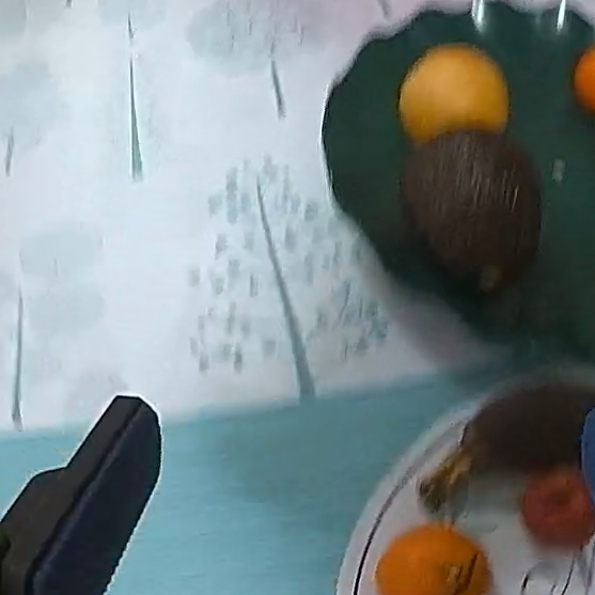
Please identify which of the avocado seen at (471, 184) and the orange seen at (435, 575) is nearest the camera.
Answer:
Pretty sure it's the orange.
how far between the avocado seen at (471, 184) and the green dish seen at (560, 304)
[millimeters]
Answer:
73 mm
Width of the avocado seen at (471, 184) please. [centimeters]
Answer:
Best guess: 6 cm.
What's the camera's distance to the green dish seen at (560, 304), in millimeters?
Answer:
About 284 mm.
